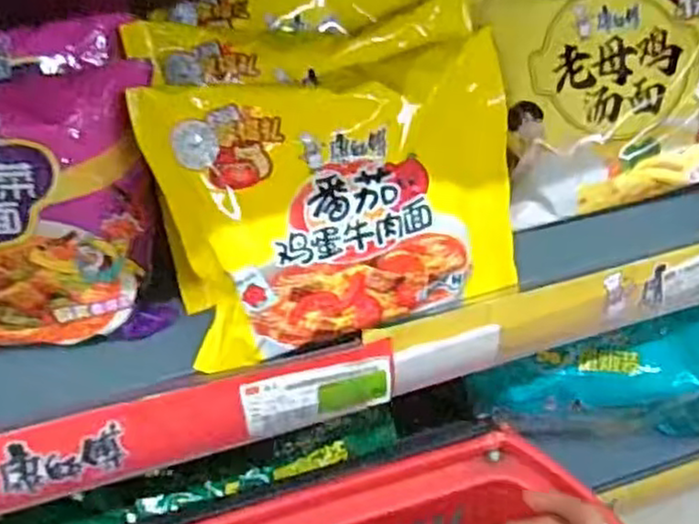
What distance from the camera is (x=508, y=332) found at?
0.411 metres

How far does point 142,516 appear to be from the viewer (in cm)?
50.4

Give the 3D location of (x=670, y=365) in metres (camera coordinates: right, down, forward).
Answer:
(0.254, 0.082, 0.562)

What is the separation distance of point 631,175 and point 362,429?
262mm

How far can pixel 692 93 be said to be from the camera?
0.405 meters

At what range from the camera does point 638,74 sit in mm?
402

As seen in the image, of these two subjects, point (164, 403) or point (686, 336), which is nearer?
point (164, 403)

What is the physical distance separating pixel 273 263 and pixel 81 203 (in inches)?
3.74

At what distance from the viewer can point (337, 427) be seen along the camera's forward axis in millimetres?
530

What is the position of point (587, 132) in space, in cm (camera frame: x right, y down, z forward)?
(13.7, -7.4, 40.3)

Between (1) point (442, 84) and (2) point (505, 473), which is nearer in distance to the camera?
(1) point (442, 84)

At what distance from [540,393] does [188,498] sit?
279 millimetres

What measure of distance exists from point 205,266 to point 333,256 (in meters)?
0.065

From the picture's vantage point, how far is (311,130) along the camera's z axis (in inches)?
13.01

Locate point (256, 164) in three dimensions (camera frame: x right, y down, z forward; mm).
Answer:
(-43, -45, 332)

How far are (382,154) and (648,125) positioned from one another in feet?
0.574

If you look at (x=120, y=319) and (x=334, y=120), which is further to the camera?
(x=120, y=319)

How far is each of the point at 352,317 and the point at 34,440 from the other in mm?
167

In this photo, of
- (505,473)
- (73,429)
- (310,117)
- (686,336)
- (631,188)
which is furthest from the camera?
(686,336)

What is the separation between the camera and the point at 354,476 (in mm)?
515

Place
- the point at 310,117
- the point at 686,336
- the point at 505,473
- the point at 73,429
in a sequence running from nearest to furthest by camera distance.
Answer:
the point at 310,117
the point at 73,429
the point at 505,473
the point at 686,336

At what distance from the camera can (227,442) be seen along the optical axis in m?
0.393

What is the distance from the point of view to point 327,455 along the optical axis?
529 millimetres
